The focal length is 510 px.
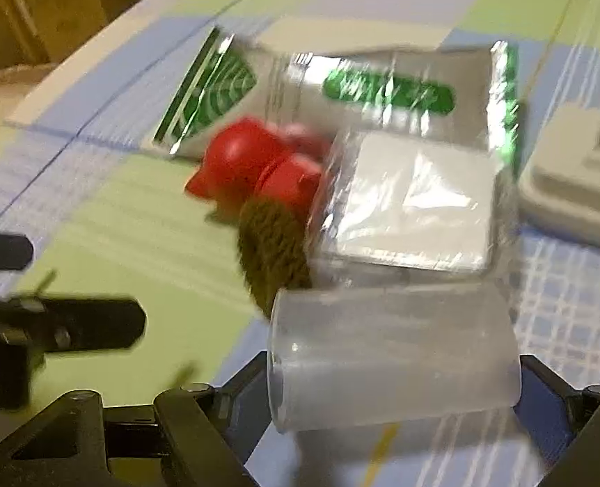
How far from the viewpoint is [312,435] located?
0.563 feet

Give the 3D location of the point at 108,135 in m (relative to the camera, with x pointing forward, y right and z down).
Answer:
(0.339, -0.134, -0.073)

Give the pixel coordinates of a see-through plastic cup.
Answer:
(392, 361)

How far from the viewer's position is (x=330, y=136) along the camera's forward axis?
0.24 m

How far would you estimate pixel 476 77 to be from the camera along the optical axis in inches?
9.31

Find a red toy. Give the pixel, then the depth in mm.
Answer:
[259,169], 227 mm

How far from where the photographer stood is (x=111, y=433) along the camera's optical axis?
0.09m

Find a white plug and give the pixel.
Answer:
(598, 194)

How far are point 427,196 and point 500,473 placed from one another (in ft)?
0.34

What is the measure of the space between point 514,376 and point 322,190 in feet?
0.38

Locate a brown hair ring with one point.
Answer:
(273, 257)

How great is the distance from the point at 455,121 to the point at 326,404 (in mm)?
155

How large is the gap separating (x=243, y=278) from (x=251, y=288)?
0.073 ft

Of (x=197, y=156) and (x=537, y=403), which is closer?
(x=537, y=403)

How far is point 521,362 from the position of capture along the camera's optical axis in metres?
0.12

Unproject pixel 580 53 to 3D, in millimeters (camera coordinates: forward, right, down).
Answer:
(286, 176, -125)

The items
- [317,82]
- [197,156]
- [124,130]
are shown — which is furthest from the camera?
[124,130]

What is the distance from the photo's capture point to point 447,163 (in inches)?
7.75

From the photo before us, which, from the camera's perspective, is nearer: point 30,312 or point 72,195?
point 30,312

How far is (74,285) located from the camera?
251 millimetres

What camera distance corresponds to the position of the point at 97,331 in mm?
160
